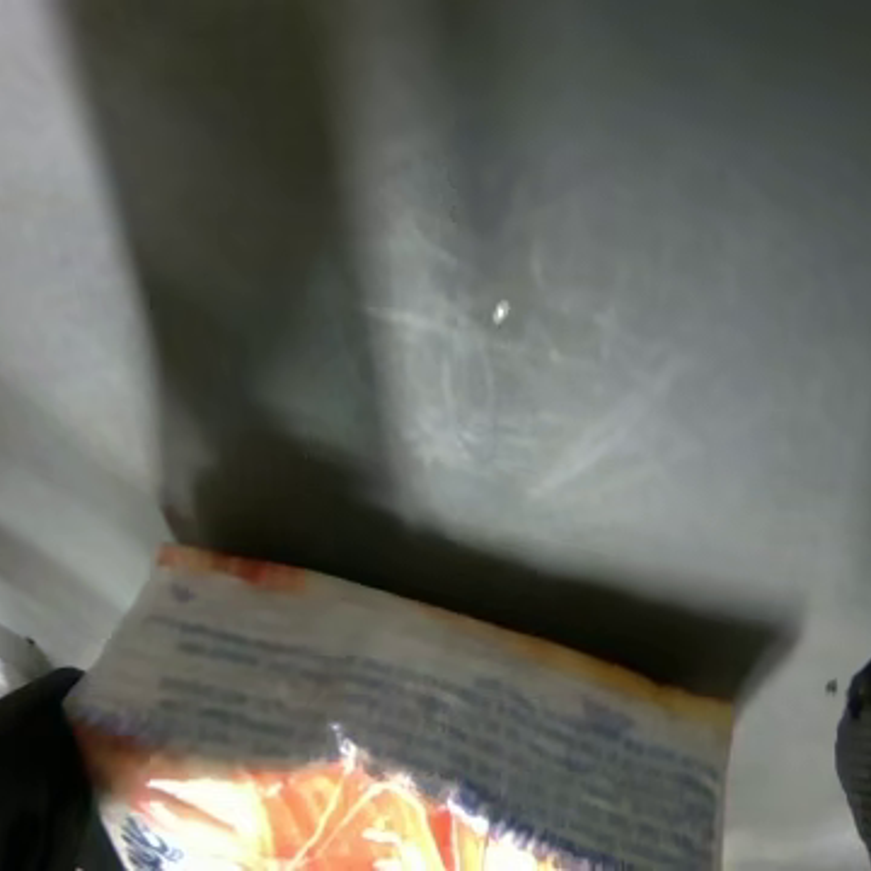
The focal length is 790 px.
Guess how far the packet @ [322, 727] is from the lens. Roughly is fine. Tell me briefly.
The packet @ [322, 727] is at a depth of 8 centimeters.

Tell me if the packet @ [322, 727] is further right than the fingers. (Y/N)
N

